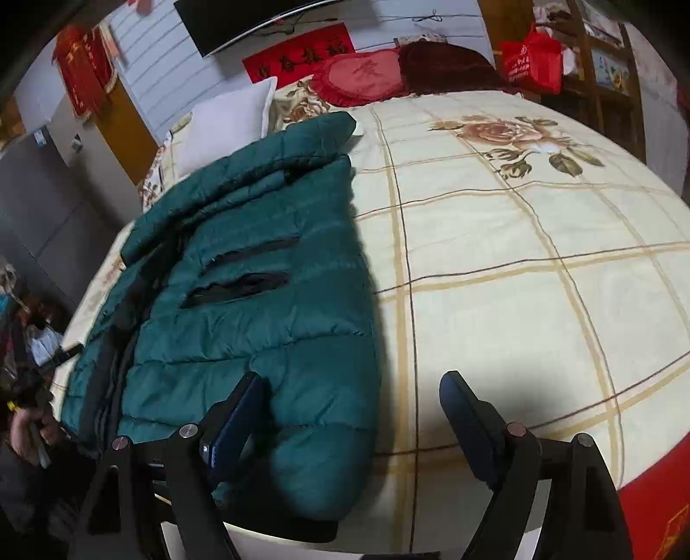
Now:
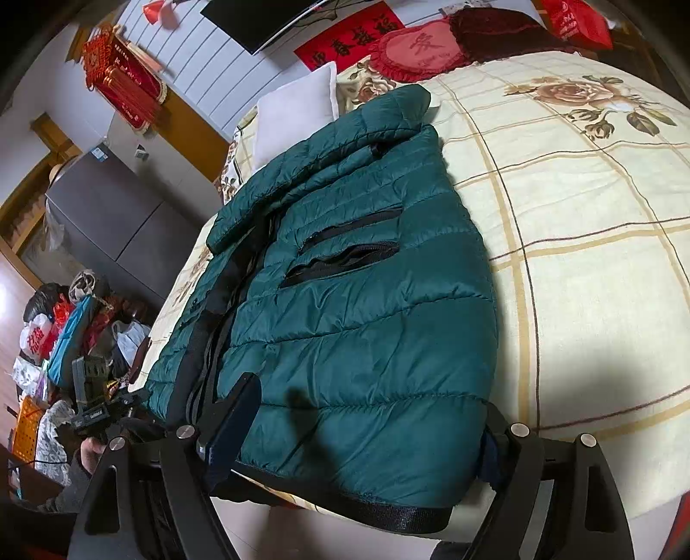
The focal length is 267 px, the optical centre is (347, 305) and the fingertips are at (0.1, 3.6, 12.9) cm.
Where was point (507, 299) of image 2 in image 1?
[389, 330]
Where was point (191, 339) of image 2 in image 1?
[99, 353]
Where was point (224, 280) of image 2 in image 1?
[132, 295]
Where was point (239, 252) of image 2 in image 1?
[148, 267]
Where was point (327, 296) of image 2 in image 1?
[219, 322]
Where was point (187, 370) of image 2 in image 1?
[96, 385]
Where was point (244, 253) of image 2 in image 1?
[153, 269]
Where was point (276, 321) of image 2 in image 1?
[174, 342]
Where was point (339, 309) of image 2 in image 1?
[230, 337]
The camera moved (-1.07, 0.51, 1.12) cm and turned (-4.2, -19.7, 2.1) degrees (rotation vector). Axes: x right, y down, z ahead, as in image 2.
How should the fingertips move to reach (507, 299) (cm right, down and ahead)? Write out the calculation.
Same point in image 1: (389, 330)
Lens distortion: too large to triangulate
Depth by eye ≈ 11.6 cm
Right of the camera ≈ 8.0 cm
Down from the camera ≈ -0.3 cm
Offset = (right, down, depth) - fingertips = (8.0, -0.3, 11.6) - (0.1, 3.6, 12.9) = (7.9, -3.9, -1.3) cm
Between the fingers? no
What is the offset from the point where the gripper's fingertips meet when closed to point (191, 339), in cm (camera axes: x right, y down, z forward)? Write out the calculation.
Same point in image 1: (99, 353)
Lens distortion: too large to triangulate
Depth by eye ≈ 24.0 cm
Right of the camera ≈ -16.1 cm
Down from the camera ≈ 3.4 cm
Offset = (right, down, depth) - fingertips = (-16.1, 3.4, 24.0) - (0.1, 3.6, 12.9) = (-16.2, -0.2, 11.1) cm
Between the fingers? no
